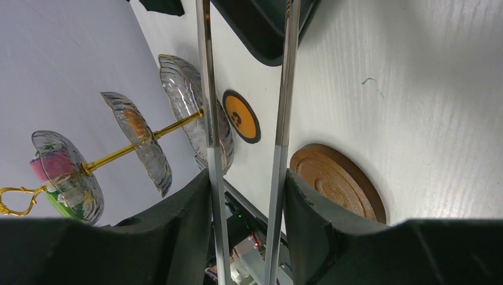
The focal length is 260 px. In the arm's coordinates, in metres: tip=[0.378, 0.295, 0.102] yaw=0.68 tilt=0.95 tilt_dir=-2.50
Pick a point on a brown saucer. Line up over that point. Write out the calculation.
Brown saucer: pixel (320, 164)
Where the gripper would land: (352, 110)
Error right in the picture ≈ -0.006 m
Error up in the picture ≈ -0.067 m
Picture right, in the arm's axes = (cos(yaw), sin(yaw)) = (cos(0.68), sin(0.68)) = (0.778, 0.629)
Picture up, in the arm's axes = (-sin(yaw), cos(yaw)) = (-0.629, 0.778)
Move = error right × picture right + error up × picture up = -0.006 × (0.778, 0.629) + (-0.067) × (-0.629, 0.778) = (0.037, -0.056) m
New position = tip + move = (0.378, 0.295) + (0.037, -0.056) = (0.415, 0.239) m
Length of the move = √(0.037² + (-0.056)²) = 0.067 m
Lined up before moving (within 0.02 m)? 0.067 ≥ 0.02, so no
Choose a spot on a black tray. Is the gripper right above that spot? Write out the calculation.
Black tray: pixel (254, 17)
Where the gripper would land: (352, 110)
Error right in the picture ≈ -0.109 m
Error up in the picture ≈ 0.030 m
Picture right, in the arm's axes = (cos(yaw), sin(yaw)) = (cos(0.68), sin(0.68)) = (0.778, 0.629)
Picture up, in the arm's axes = (-sin(yaw), cos(yaw)) = (-0.629, 0.778)
Move = error right × picture right + error up × picture up = -0.109 × (0.778, 0.629) + 0.030 × (-0.629, 0.778) = (-0.104, -0.045) m
New position = tip + move = (0.378, 0.295) + (-0.104, -0.045) = (0.274, 0.250) m
Length of the move = √((-0.104)² + (-0.045)²) = 0.113 m
Lined up (within 0.02 m)? 0.113 ≥ 0.02, so no
